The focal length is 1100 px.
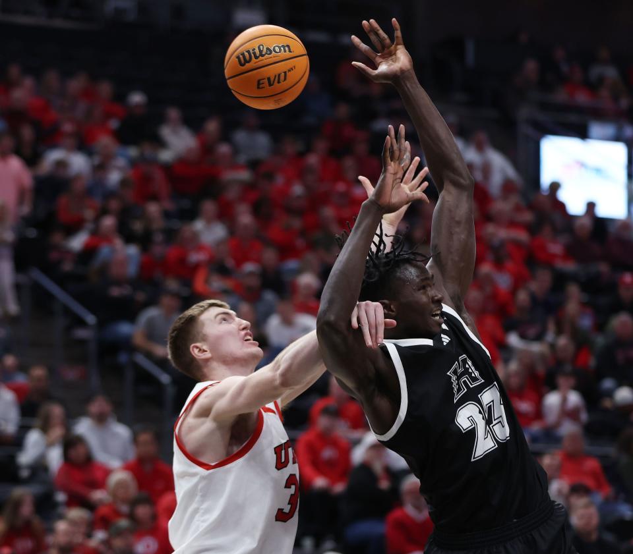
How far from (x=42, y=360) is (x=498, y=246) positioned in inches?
234

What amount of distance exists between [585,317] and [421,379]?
1046 centimetres

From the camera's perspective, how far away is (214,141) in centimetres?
1490

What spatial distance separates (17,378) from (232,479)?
665 cm

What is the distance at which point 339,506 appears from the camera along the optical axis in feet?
31.3

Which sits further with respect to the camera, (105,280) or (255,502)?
(105,280)

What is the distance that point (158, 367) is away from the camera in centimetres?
1095

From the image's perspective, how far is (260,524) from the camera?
4465mm

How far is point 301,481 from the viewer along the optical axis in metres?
9.86

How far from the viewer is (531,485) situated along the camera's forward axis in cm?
408

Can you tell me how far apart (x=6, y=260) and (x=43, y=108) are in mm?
3804

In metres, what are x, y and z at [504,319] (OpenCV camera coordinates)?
(2.34, 0.53, 13.73)

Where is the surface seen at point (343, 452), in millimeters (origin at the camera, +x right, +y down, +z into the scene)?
(240, 1575, 9922)

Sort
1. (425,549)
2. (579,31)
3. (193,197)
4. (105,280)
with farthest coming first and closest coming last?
(579,31), (193,197), (105,280), (425,549)

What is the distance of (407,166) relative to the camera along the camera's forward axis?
4371 millimetres

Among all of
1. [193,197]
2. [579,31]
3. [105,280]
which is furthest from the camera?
[579,31]

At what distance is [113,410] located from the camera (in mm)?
11344

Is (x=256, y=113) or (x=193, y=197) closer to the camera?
(x=193, y=197)

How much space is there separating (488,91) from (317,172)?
20.1 ft

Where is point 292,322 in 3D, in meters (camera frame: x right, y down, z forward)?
(-0.25, 0.47, 11.45)

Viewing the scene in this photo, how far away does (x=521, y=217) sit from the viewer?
1588cm

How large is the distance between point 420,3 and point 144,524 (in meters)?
14.7

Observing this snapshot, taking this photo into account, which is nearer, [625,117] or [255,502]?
[255,502]
